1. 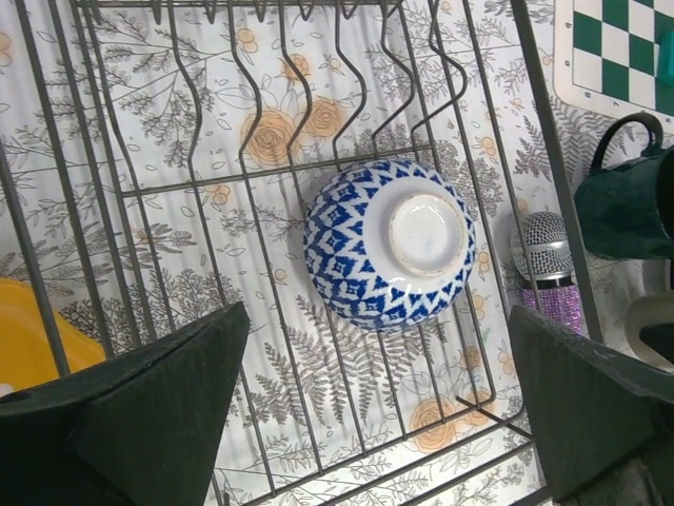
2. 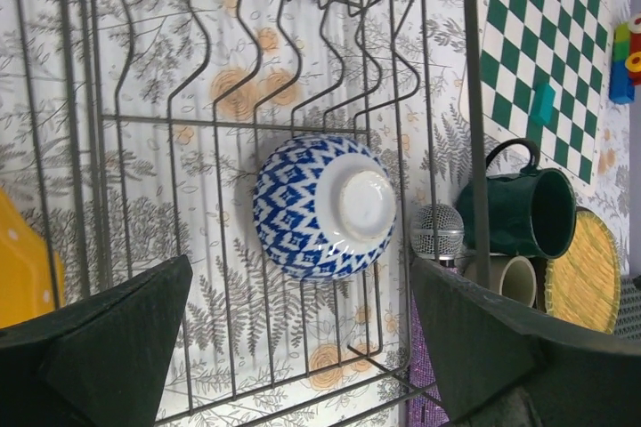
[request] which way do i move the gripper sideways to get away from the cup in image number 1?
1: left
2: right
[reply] 1
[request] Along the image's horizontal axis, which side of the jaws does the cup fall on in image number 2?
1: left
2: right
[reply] 2
